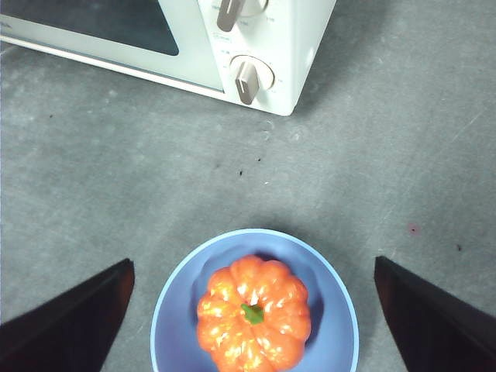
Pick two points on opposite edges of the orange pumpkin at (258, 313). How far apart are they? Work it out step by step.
True size ~ 7.5 cm
Opposite edges: (197, 313), (309, 313)
Apparent size = 309 - 197 = 112 px
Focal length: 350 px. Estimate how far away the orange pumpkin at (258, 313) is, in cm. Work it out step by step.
Distance from the camera = focal length * true size / apparent size = 350 * 7.5 / 112 = 23.4 cm
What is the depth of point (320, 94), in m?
0.352
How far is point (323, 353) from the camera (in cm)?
25.0
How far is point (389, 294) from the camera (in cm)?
11.0
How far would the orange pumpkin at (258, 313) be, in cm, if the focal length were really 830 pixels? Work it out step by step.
Distance from the camera = focal length * true size / apparent size = 830 * 7.5 / 112 = 55.6 cm
